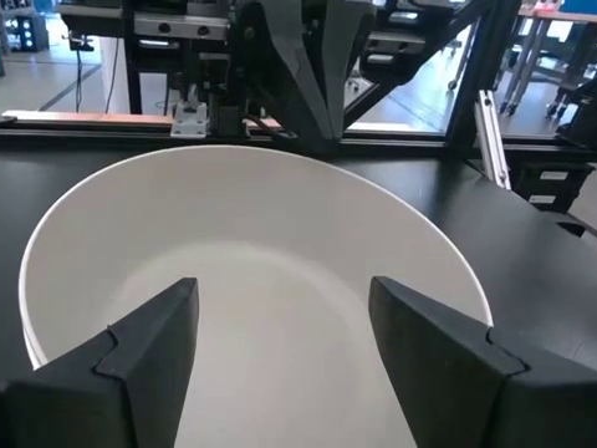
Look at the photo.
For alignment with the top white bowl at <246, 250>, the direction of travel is left.
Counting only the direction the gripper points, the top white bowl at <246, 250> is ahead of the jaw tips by 0.107 metres.
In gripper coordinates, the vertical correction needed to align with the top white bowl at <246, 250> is 0.032 metres down.
